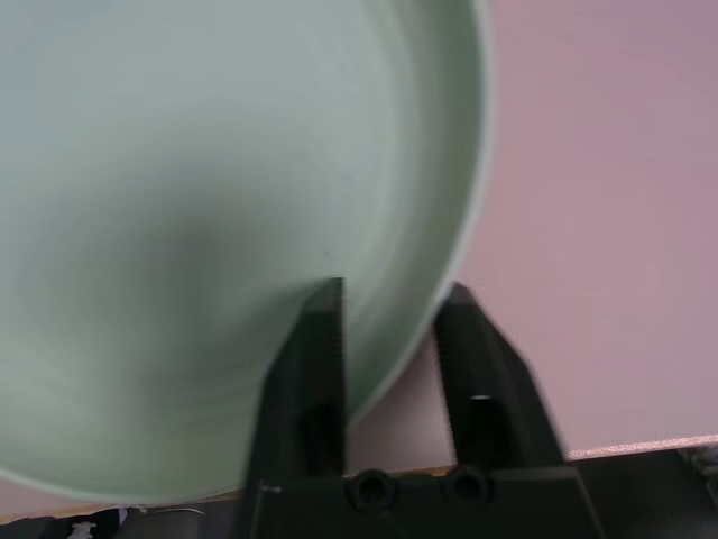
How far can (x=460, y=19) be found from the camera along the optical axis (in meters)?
0.131

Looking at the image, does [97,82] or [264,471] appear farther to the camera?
[97,82]

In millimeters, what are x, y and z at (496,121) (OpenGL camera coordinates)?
(45, 46, -137)

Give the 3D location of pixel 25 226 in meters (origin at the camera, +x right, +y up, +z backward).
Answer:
(-0.103, 0.013, -0.136)

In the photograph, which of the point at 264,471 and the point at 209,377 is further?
the point at 209,377

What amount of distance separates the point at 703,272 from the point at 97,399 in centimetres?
18.9

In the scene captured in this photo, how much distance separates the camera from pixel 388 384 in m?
0.127

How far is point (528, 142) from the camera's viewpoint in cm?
13.7

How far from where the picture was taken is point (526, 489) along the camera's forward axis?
0.061 meters

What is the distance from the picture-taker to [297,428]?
0.261 feet

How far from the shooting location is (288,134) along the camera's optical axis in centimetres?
13.5

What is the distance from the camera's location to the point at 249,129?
135mm

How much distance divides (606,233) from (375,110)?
7.9 centimetres

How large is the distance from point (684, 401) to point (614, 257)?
4.5 cm

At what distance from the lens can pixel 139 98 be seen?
0.136 meters
